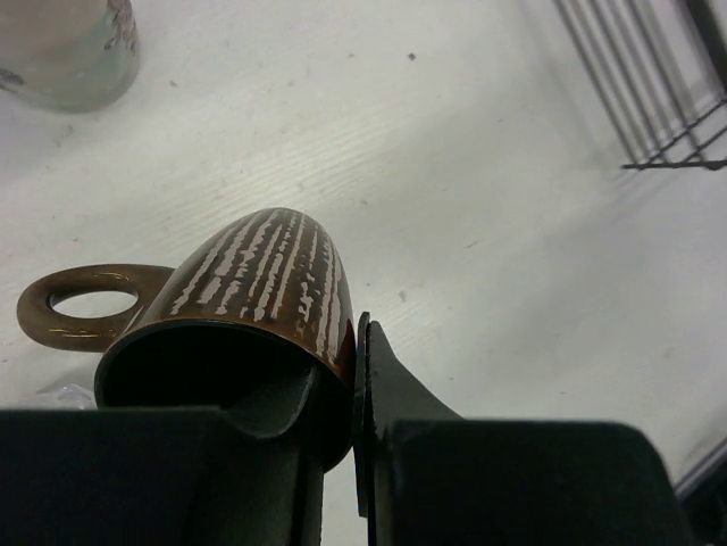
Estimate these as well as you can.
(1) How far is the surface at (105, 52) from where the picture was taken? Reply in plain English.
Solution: That's 190 mm.
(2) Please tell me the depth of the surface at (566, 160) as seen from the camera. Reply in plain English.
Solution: It's about 326 mm away.
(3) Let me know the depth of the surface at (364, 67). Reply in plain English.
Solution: Looks like 278 mm.
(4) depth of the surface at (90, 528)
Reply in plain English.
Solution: Roughly 34 mm.
